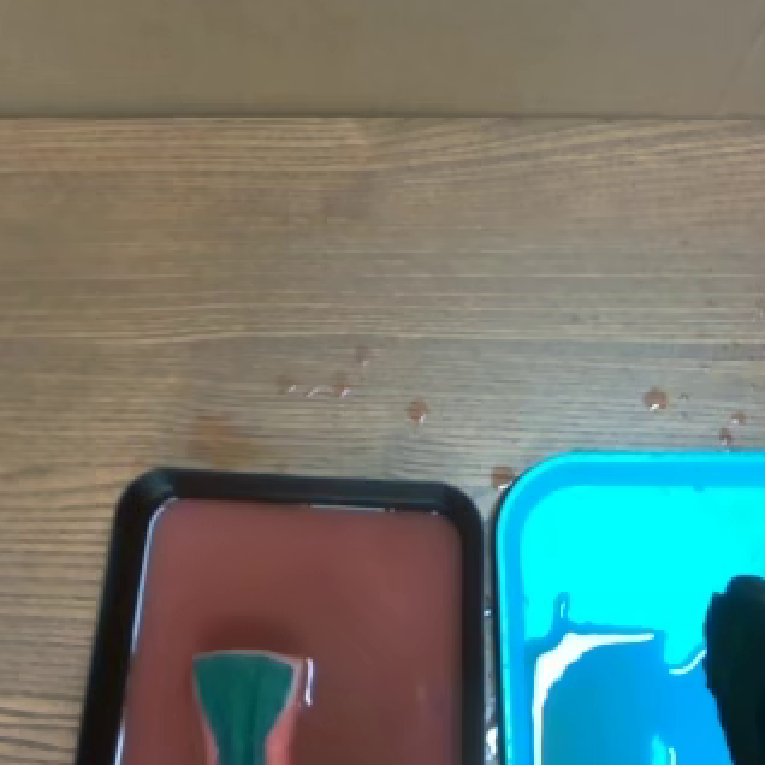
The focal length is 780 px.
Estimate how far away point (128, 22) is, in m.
0.487
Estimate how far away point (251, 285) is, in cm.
49.6
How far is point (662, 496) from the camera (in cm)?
41.9
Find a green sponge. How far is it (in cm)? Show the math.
Location: (248, 701)
Edges: (200, 707), (297, 707)
Size in pixels = 297 − 200 = 97 px
Actual size ≈ 4.6 cm
Distance = focal length × actual size ÷ size in pixels = 780 × 4.6 ÷ 97 = 37.0 cm
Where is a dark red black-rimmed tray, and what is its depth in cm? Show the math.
Location: (306, 537)
Edges: (97, 615), (484, 615)
Size in pixels = 484 − 97 = 387 px
Actual size ≈ 19.7 cm
Distance = focal length × actual size ÷ size in pixels = 780 × 19.7 ÷ 387 = 39.7 cm
